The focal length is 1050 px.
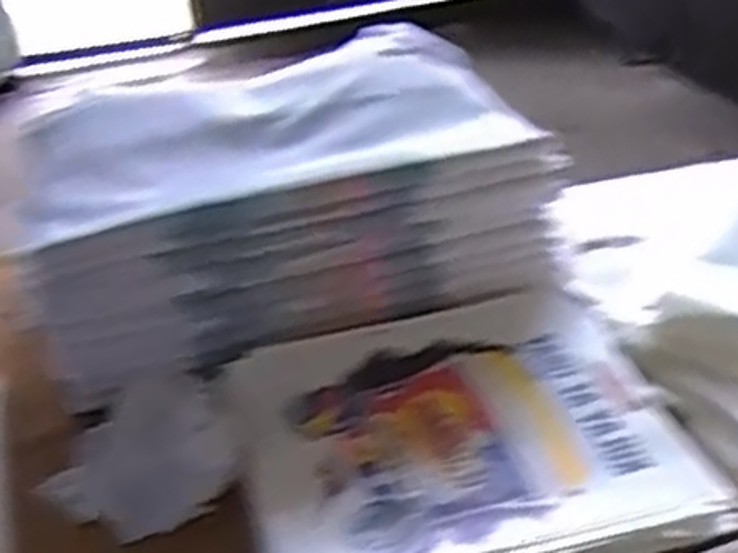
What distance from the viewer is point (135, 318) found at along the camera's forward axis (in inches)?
43.83

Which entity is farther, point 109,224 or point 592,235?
point 592,235

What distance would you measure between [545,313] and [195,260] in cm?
38.3

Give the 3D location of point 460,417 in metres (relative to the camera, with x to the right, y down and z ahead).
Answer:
(0.089, 0.137, 1.016)

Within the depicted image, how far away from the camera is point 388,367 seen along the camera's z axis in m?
1.104

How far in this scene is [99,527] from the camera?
100.9 centimetres

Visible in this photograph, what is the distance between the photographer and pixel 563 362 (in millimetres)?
1077

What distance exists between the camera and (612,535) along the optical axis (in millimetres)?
881

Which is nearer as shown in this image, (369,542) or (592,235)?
(369,542)

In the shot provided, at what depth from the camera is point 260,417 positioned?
1031 mm

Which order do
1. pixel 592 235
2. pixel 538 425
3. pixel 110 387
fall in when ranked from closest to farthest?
pixel 538 425
pixel 110 387
pixel 592 235

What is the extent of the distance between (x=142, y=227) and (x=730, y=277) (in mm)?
643

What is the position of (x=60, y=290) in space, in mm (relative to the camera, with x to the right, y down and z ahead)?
(-307, 14, 1084)

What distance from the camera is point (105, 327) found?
1109 mm

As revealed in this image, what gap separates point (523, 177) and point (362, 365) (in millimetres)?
280

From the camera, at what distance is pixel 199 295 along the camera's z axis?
112.2 cm

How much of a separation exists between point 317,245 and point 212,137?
0.186 m

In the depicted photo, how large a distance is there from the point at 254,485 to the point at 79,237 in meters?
0.312

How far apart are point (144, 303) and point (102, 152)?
0.728 feet

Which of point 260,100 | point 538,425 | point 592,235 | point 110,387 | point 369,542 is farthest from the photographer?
point 592,235

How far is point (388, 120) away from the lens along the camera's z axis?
4.064ft

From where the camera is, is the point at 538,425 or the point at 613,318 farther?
the point at 613,318

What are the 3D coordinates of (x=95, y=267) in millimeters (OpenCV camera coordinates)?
(-273, -9, 1083)
